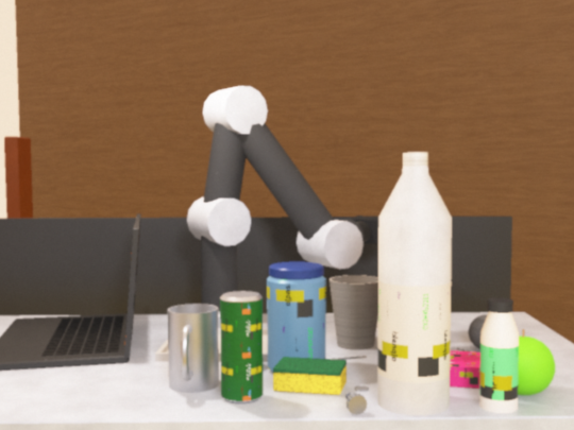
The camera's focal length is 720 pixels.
Prompt: I want to know how far the sponge at (309,376) is from the camera. Tell me briefly.
Response: About 92.7 cm from the camera.

Prompt: When you look at this photo, can you tell me which of the two, the cup at (355,310) or the mug at (192,347), is positioned farther away from the camera that took it? Answer in a sentence.
Response: My answer is the cup.

Prompt: Is the surface at (304,380) more in the foreground than the surface at (373,308)?
Response: yes

